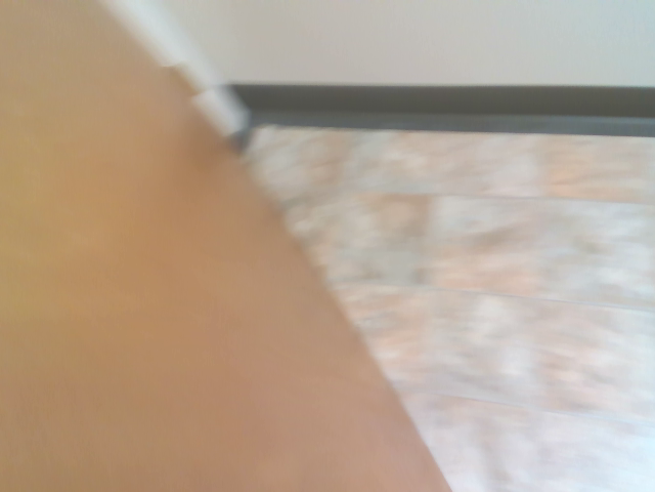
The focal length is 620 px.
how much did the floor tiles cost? i can't tell the price of the tiles from a photo.
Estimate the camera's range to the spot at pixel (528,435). ~106.5 centimetres.
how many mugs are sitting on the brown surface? none at all
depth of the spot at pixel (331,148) ~134.8 centimetres.
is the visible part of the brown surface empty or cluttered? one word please empty
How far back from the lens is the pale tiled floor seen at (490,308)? ~114.9 centimetres.
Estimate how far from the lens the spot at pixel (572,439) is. ~104.9 centimetres.
